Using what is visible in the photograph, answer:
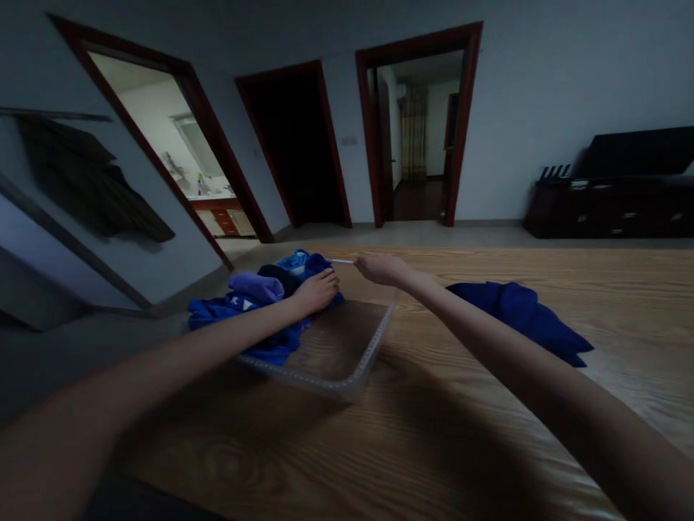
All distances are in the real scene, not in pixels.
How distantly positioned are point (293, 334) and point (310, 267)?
178 millimetres

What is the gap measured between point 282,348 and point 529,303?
459 millimetres

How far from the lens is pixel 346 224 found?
299.9 cm

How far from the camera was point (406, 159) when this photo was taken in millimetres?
5770

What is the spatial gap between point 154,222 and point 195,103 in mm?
1391

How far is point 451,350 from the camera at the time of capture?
1.310 feet

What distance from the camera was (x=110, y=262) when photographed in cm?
153.7

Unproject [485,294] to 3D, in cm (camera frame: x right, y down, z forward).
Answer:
(28.3, 9.1, 44.1)

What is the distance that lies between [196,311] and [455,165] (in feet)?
8.349

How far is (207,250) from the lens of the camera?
2.143 meters

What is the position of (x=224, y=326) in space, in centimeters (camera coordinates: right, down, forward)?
(-15.7, 11.3, 29.5)

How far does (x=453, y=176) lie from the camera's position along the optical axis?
2194 millimetres

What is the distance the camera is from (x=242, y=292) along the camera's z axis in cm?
39.6

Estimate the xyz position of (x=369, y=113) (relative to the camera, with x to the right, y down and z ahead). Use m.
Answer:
(0.209, -1.787, 2.012)

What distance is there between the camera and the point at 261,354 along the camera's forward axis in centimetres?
36.7

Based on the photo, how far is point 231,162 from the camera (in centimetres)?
227.9

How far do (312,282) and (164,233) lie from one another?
176.2 cm
